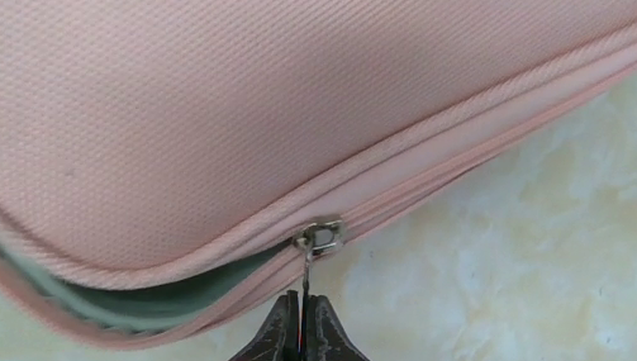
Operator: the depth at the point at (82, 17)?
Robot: 10.8 cm
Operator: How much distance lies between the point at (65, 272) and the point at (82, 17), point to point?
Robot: 5.2 cm
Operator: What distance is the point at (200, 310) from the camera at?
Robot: 12.8 cm
